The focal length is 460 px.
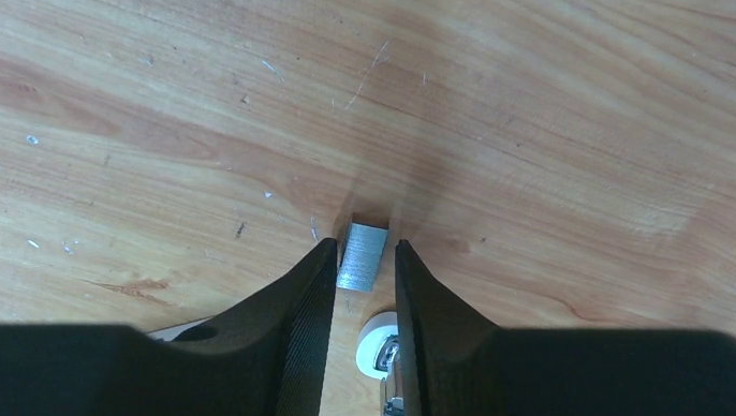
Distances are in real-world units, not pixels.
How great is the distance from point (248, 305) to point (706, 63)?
0.132 metres

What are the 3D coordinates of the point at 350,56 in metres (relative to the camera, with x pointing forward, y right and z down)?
(0.120, -0.005, -0.040)

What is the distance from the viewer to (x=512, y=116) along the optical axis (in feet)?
0.423

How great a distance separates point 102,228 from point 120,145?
0.109ft

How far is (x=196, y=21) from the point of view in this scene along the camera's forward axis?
11.7 cm

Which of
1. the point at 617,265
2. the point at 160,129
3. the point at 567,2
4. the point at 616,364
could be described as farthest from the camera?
the point at 617,265

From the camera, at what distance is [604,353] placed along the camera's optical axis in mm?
32

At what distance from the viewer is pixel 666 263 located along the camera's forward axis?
0.514ft

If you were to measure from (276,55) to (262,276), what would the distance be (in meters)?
0.077

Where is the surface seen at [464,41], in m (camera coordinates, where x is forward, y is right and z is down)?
(0.118, 0.025, -0.044)

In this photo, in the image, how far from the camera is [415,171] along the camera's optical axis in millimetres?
139

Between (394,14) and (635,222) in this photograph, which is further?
(635,222)

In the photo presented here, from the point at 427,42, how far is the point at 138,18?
0.074 m

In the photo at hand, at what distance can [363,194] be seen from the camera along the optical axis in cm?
14.4

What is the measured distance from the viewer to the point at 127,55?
0.399ft

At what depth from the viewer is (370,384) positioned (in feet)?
0.634

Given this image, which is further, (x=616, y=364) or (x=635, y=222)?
(x=635, y=222)

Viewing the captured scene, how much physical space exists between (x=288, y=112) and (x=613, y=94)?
9.1 centimetres

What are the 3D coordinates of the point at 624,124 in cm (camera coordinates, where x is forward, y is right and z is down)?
(12.9, 7.4, -2.4)

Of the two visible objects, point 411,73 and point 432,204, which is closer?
point 411,73

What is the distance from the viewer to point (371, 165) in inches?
5.45

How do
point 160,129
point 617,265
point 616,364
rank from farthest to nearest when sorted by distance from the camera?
point 617,265, point 160,129, point 616,364

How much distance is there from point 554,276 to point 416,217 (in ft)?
0.182
